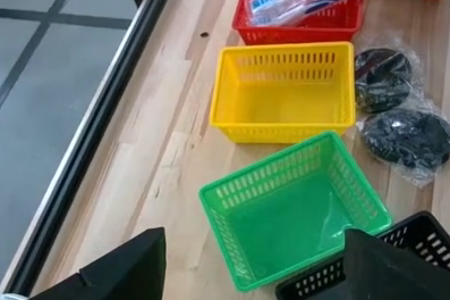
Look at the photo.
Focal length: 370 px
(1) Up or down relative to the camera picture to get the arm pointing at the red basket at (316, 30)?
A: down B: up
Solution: B
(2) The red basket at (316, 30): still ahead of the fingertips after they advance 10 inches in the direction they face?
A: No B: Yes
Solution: B
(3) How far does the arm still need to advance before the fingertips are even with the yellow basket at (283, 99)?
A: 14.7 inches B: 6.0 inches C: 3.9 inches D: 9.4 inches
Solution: A
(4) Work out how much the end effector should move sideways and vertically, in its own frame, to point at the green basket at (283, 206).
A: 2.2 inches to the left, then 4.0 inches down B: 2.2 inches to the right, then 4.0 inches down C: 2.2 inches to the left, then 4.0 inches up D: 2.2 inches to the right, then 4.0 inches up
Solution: B
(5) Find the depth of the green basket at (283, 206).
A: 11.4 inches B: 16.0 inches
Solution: B
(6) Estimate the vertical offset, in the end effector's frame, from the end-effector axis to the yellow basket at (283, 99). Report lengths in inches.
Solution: 0.1 inches up.
